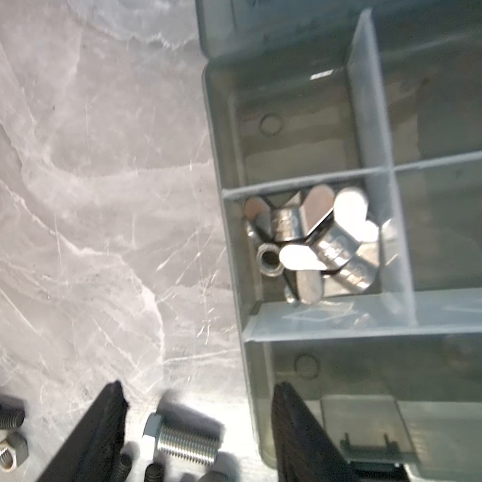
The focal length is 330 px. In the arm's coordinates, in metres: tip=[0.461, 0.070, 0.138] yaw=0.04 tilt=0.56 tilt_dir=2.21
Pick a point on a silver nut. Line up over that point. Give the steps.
Silver nut: pixel (11, 451)
Going straight down, the gripper lands at: (243, 317)
Gap right in the picture ≈ -0.198 m
Gap up in the picture ≈ -0.133 m
Picture right, in the arm's axes = (cos(yaw), sin(yaw)) = (cos(0.04), sin(0.04)) = (0.999, 0.040)
Picture up, in the arm's axes = (-sin(yaw), cos(yaw)) = (-0.040, 0.999)
Move = gap right × picture right + gap up × picture up = -0.198 × (0.999, 0.040) + (-0.133) × (-0.040, 0.999) = (-0.192, -0.141) m
Target = tip + move = (0.461, 0.070) + (-0.192, -0.141) = (0.269, -0.071) m
Length of the move = √((-0.192)² + (-0.141)²) = 0.238 m
Lined up to begin with (within 0.02 m)? 0.238 ≥ 0.02, so no
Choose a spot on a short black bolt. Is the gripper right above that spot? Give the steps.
Short black bolt: pixel (154, 480)
Going straight down, the gripper lands at: (243, 317)
Gap right in the picture ≈ -0.069 m
Gap up in the picture ≈ -0.123 m
Picture right, in the arm's axes = (cos(yaw), sin(yaw)) = (cos(0.04), sin(0.04)) = (0.999, 0.040)
Picture up, in the arm's axes = (-sin(yaw), cos(yaw)) = (-0.040, 0.999)
Move = gap right × picture right + gap up × picture up = -0.069 × (0.999, 0.040) + (-0.123) × (-0.040, 0.999) = (-0.064, -0.126) m
Target = tip + move = (0.461, 0.070) + (-0.064, -0.126) = (0.397, -0.056) m
Length of the move = √((-0.064)² + (-0.126)²) = 0.141 m
Lined up (within 0.02 m)? 0.141 ≥ 0.02, so no
